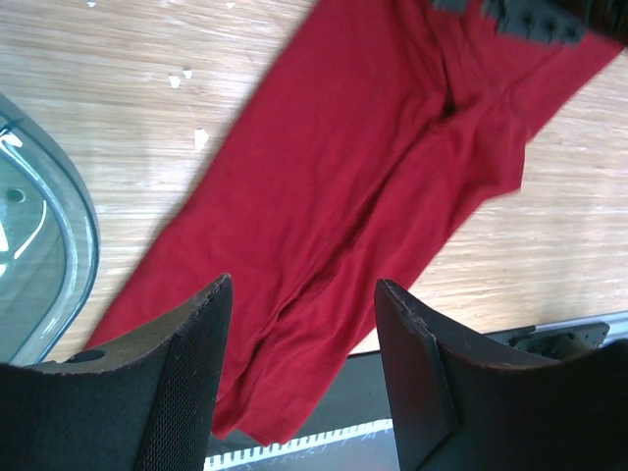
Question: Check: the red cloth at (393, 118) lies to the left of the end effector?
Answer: no

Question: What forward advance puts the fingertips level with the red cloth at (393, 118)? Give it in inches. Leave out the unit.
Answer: 7.8

